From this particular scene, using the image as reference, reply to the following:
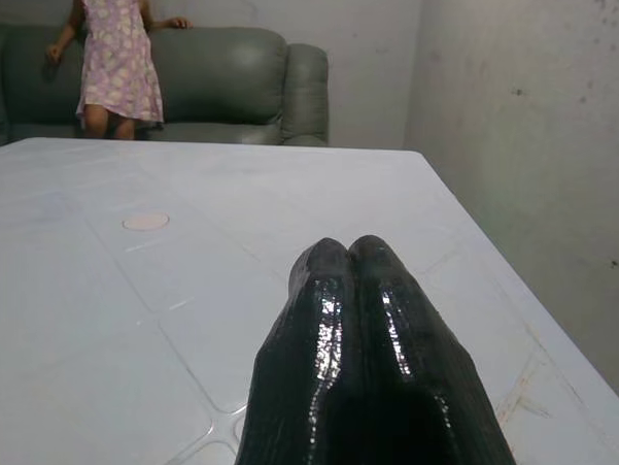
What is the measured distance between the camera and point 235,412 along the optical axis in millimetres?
233

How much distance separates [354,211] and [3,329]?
36.7 centimetres

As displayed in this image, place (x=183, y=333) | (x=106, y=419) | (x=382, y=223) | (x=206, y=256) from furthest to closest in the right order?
(x=382, y=223) > (x=206, y=256) > (x=183, y=333) > (x=106, y=419)

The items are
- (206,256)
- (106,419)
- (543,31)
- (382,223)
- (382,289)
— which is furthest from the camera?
(543,31)

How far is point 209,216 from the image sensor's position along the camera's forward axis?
0.487 metres

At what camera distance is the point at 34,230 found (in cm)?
43.3

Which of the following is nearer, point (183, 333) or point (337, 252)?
point (337, 252)

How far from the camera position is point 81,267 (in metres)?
0.368

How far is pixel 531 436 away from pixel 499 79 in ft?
2.994

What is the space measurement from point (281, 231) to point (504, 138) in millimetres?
678

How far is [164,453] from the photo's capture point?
8.21 inches

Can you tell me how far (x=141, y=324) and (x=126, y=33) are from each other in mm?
1418

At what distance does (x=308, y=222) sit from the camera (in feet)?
1.588

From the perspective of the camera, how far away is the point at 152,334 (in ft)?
0.947

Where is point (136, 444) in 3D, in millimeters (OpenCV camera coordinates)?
(-87, 107, 212)

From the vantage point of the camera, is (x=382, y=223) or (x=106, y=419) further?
(x=382, y=223)

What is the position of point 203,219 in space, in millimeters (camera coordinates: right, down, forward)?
(-121, -15, 479)

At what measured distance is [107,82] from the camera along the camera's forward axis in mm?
1381

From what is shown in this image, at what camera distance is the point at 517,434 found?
0.749 ft

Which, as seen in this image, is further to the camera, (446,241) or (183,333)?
(446,241)

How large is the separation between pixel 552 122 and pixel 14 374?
0.848 metres

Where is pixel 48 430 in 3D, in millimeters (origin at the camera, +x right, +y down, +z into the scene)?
(-134, 102, 217)
